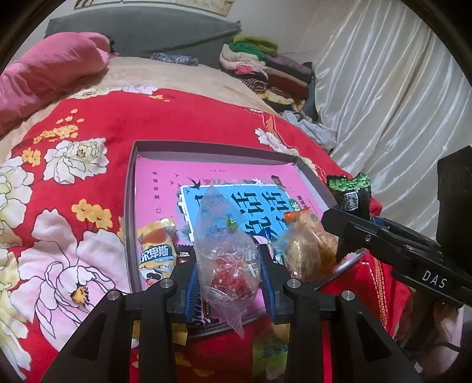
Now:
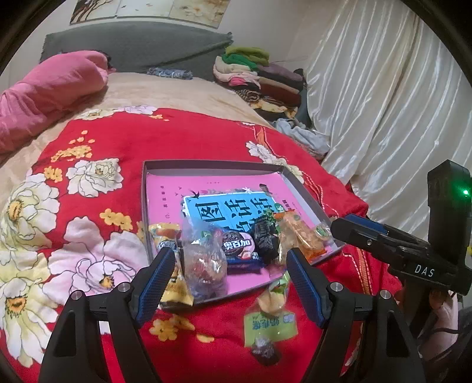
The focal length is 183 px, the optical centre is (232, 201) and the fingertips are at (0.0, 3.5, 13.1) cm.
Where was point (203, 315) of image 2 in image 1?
[203, 346]
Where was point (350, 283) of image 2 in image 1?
[366, 295]
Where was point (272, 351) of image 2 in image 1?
out of view
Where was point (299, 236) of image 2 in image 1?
[320, 241]
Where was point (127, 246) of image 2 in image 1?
[104, 249]
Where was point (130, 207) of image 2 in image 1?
[112, 197]
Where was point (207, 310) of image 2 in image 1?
[208, 341]
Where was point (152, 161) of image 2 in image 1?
[144, 142]
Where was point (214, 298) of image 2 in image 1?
[221, 325]
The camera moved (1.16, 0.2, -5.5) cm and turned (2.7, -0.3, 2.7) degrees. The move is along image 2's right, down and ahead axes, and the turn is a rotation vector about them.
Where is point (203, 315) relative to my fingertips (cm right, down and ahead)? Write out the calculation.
Match in image 1: (203, 346)
Lens distortion: too large to triangulate
Depth by eye ≈ 15.2 cm
Right of the camera ≈ -2.8 cm
Down from the camera ≈ 11.0 cm
Offset = (right, down, depth) - fingertips = (-2.8, 11.0, 15.2) - (0.0, 3.5, 13.1) = (-2.8, 7.5, 2.1) cm
Between the fingers? no
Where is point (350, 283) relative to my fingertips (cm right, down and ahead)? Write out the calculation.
Match in image 1: (366, 295)
Lens distortion: too large to triangulate
Depth by eye ≈ 24.3 cm
Right of the camera ≈ 20.3 cm
Down from the camera ≈ 14.1 cm
Offset = (right, down, depth) - fingertips = (20.3, 14.1, 24.3) - (0.0, 3.5, 13.1) = (20.3, 10.6, 11.2) cm
Between the fingers? no
